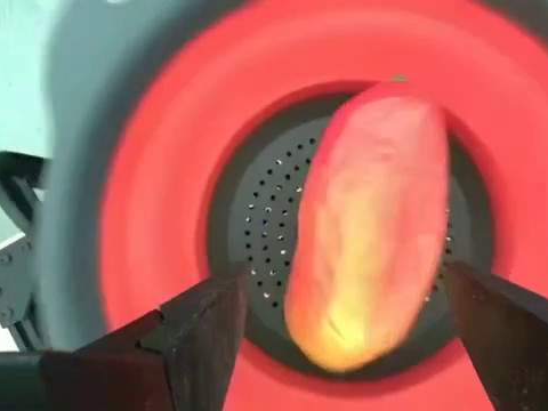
<question>More than 80 mm between the camera and the spot at pixel (465, 178)?</question>
<answer>Yes</answer>
<question>More than 400 mm between the camera and the spot at pixel (208, 125)?</question>
<answer>No</answer>
<question>More than 160 mm between the camera and the spot at pixel (112, 337)?</question>
<answer>No</answer>
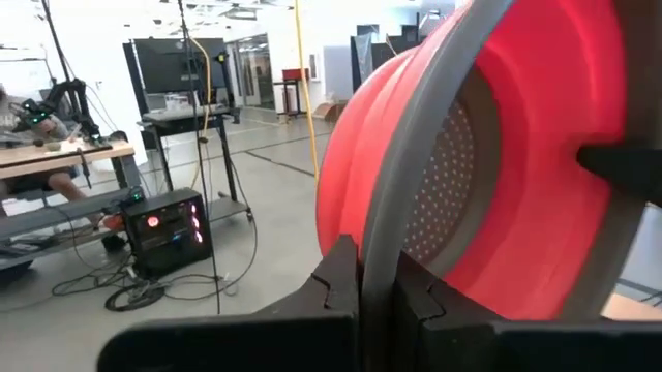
<question>More than 4000 mm between the camera and the spot at pixel (87, 238)?</question>
<answer>No</answer>
<question>More than 4200 mm between the camera and the spot at pixel (170, 126)?</question>
<answer>No</answer>
<question>More than 90 mm between the camera and the spot at pixel (500, 109)?</question>
<answer>Yes</answer>
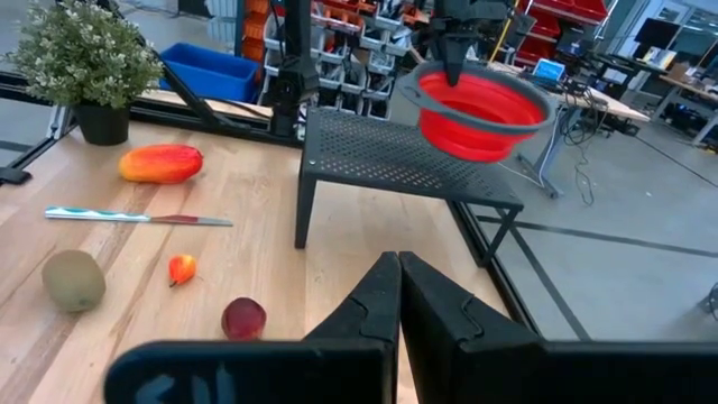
<question>More than 1000 mm between the camera and the spot at pixel (364, 95)?</question>
<answer>Yes</answer>
<question>More than 1700 mm between the camera and the spot at pixel (293, 125)?</question>
<answer>No</answer>
<question>More than 1600 mm between the camera and the spot at pixel (516, 187)?</question>
<answer>Yes</answer>
